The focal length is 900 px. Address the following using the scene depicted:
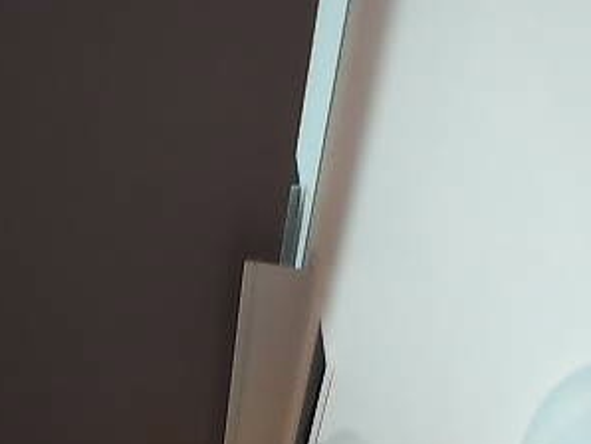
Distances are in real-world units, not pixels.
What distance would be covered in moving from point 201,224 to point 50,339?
17.5 cm

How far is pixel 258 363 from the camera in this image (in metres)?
0.736

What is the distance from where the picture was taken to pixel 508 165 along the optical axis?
307 mm

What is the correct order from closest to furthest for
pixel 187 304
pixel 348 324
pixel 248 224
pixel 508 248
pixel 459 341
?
pixel 508 248
pixel 459 341
pixel 348 324
pixel 248 224
pixel 187 304

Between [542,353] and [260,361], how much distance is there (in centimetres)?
48.1

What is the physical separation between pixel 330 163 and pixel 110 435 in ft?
1.218

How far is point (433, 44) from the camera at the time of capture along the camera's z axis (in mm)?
404

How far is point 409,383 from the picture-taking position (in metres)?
0.414

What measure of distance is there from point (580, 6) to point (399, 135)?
19.4cm

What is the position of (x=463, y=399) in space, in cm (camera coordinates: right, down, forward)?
(6.5, 6.8, 34.1)

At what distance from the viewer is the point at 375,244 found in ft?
1.621

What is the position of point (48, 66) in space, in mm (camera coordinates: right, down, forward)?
(-152, -95, 578)

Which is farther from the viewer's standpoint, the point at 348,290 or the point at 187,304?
the point at 187,304

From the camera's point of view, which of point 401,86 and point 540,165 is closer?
point 540,165

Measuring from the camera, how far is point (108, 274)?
703 mm

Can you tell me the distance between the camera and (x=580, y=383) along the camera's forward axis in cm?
24.5

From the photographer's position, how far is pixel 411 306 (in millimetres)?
416

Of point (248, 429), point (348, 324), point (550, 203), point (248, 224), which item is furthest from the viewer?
point (248, 429)

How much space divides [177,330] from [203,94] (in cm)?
23.4

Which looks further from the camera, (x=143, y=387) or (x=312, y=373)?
(x=143, y=387)

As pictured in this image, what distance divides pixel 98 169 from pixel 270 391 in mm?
248

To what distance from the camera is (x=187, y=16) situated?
0.561 metres

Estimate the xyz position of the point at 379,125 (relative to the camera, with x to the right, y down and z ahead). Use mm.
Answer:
(46, -52, 495)
